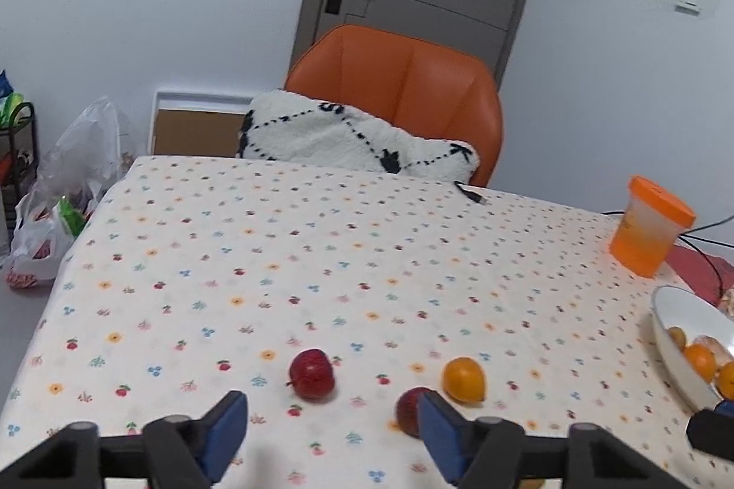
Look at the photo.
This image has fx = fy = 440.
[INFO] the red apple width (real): 2.4 cm.
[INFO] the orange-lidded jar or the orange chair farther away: The orange chair.
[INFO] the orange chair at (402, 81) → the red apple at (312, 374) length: 86.9 cm.
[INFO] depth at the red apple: 21.6 cm.
